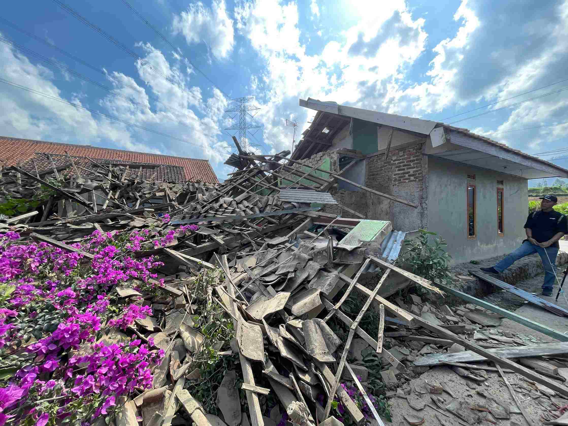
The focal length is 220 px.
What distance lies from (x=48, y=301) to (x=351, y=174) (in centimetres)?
807

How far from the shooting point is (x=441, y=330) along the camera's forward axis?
256cm

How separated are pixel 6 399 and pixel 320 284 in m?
2.79

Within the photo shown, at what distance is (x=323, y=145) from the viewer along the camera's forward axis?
9836mm

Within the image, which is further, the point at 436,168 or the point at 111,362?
the point at 436,168

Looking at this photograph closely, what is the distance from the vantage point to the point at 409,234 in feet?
16.3

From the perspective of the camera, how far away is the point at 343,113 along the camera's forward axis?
23.4 ft

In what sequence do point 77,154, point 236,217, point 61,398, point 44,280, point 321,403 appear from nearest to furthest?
point 61,398 → point 321,403 → point 44,280 → point 236,217 → point 77,154

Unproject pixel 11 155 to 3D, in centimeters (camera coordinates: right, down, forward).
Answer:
(-2054, -432, 1644)

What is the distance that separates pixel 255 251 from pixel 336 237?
1.92 meters

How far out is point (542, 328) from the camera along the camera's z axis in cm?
319

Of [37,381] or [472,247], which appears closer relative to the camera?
[37,381]

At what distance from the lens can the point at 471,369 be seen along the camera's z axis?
271 cm

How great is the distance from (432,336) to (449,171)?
5173 mm

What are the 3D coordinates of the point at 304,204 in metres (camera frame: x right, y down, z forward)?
(0.57, -0.24, 6.21)

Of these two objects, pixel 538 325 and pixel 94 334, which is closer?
pixel 94 334

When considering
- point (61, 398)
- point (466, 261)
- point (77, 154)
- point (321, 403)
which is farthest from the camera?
point (77, 154)

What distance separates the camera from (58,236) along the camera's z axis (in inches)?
168

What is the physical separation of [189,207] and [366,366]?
5.53 metres

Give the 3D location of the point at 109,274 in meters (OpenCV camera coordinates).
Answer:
(-2.25, 0.79, 2.81)

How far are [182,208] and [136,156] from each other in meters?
21.4

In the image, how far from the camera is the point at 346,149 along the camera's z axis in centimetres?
762

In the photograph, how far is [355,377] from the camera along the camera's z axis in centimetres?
223
